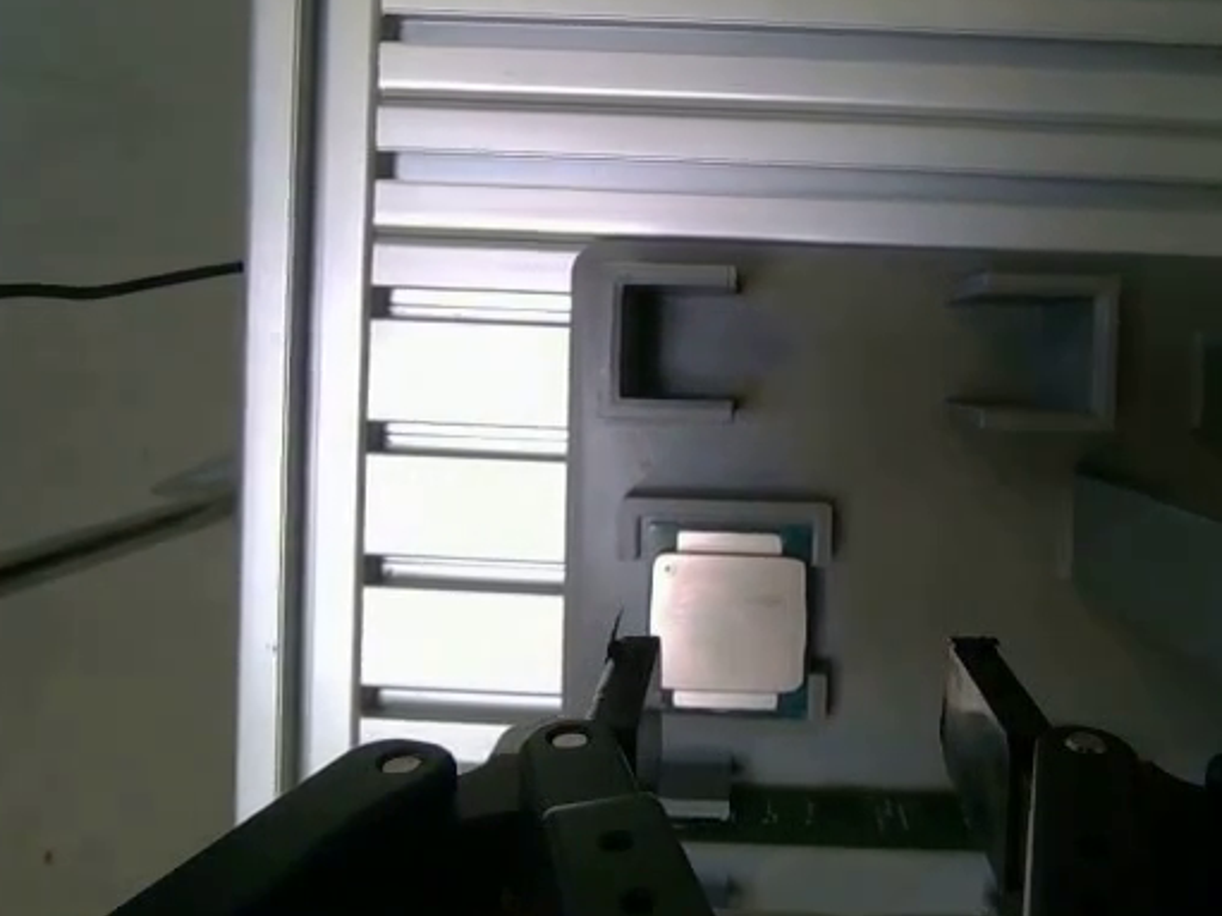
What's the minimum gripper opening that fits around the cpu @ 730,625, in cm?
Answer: The estimated width of the cpu @ 730,625 is 4.2 cm.
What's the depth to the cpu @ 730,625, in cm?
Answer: In this image, the depth of the cpu @ 730,625 is roughly 25.5 cm.
